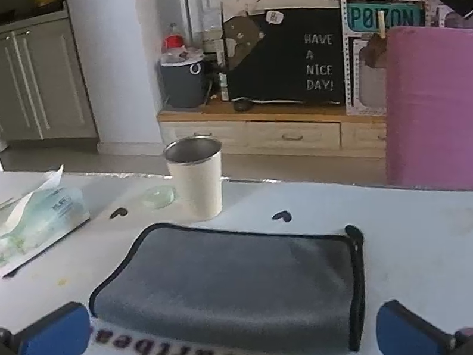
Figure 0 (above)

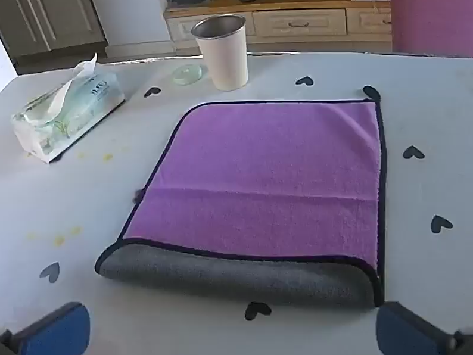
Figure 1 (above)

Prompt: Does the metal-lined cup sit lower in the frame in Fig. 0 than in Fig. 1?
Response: yes

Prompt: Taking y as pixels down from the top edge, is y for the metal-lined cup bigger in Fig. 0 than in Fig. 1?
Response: yes

